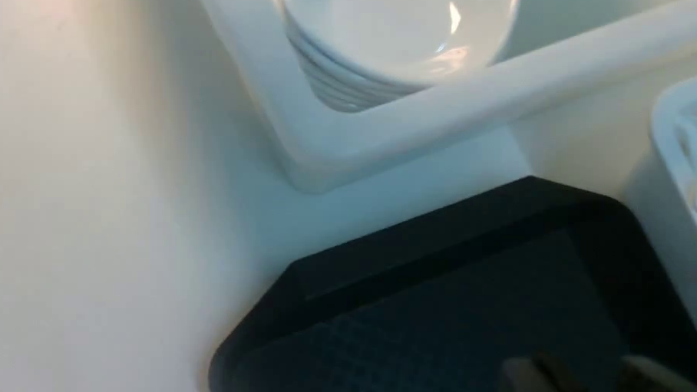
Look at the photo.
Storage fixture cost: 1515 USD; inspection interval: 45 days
- From the camera, how far is point (487,155)?
- 46.9 cm
- Tell me how far into the scene the black tray at (417,368) sits, measured from the camera.
- 40.3 cm
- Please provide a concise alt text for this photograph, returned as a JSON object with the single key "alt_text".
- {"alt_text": "A black tray and white containers on a pale surface, with a stack of white dishes in one of the containers"}
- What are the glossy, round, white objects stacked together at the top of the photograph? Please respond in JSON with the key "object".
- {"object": "stacked bowls or dishes"}
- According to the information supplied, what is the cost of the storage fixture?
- 1515 USD
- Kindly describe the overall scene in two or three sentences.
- The photograph shows a pale surface on which a black tray with sloping sides lies near the bottom. Above it is a white container holding a stack of glossy white dishes, and part of another white container is visible at the right edge. Blurred, dark shapes, probably the gripper's fingers, appear along the bottom edge.
